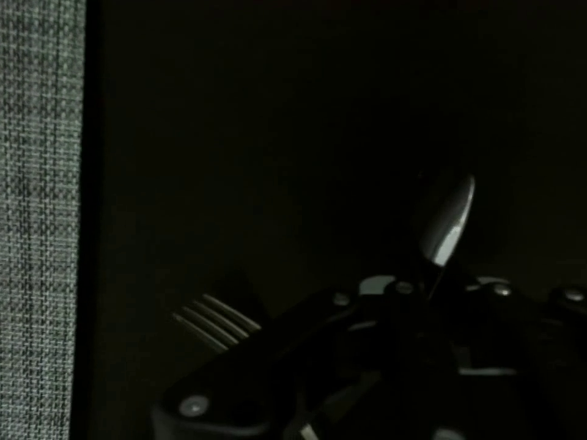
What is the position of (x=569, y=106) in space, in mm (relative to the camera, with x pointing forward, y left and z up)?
(151, -98, 40)

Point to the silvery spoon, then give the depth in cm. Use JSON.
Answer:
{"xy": [449, 223], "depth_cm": 14.7}

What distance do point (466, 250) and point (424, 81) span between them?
66 millimetres

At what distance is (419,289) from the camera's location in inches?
5.04

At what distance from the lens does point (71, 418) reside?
0.204 m

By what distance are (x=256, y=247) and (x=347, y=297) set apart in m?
0.068

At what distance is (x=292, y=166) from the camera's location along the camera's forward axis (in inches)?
6.72

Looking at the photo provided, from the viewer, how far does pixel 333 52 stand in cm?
15.9

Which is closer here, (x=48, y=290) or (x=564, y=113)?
(x=564, y=113)

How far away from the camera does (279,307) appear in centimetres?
18.6

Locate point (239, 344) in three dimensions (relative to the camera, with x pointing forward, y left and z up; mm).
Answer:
(103, 12, -28)

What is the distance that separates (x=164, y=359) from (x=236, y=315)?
1.56 inches

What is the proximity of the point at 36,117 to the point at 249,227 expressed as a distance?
84 millimetres

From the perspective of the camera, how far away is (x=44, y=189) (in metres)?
0.177

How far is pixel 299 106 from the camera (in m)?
0.165

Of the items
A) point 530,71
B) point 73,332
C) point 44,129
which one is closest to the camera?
point 530,71

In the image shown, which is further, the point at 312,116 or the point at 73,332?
the point at 73,332

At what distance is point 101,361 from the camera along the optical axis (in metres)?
0.203
